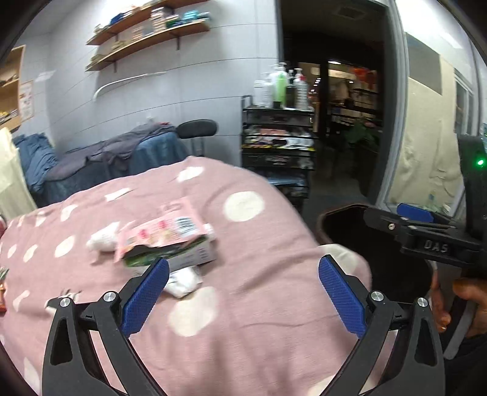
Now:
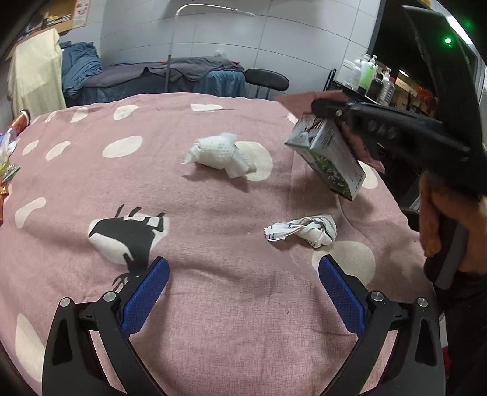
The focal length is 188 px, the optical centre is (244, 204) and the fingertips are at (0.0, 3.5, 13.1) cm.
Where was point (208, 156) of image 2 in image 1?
[100, 245]
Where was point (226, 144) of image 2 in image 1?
[106, 233]
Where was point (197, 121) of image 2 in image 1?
[105, 213]
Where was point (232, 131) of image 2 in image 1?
[124, 215]
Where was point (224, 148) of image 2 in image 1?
[105, 236]
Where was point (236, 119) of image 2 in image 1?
[131, 201]
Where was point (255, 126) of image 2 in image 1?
[143, 202]
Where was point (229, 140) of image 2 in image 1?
[111, 228]
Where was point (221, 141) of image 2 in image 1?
[104, 232]
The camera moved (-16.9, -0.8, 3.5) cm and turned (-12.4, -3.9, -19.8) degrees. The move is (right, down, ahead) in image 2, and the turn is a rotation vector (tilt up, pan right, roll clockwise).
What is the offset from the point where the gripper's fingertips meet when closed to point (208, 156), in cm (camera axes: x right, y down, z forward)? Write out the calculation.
In image 1: (100, 245)
Lens distortion: too large to triangulate
Depth ~ 19.9 cm
Right of the camera ~ -3.9 cm
Down from the camera ~ -5.3 cm
Offset = (right, down, depth) - fingertips = (-3.9, -5.3, 19.9) - (0.0, 3.5, 13.1) = (-3.9, -8.8, 6.8) cm
If I closed now, would that point be between the fingertips? no
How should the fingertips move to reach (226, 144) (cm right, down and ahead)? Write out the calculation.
In image 1: (106, 233)
Lens distortion: too large to triangulate
Depth ~ 20.7 cm
Right of the camera ~ -2.1 cm
Down from the camera ~ -6.9 cm
Offset = (right, down, depth) - fingertips = (-2.1, -6.9, 20.7) - (0.0, 3.5, 13.1) = (-2.1, -10.4, 7.6) cm
If I closed now, would that point be between the fingertips? no
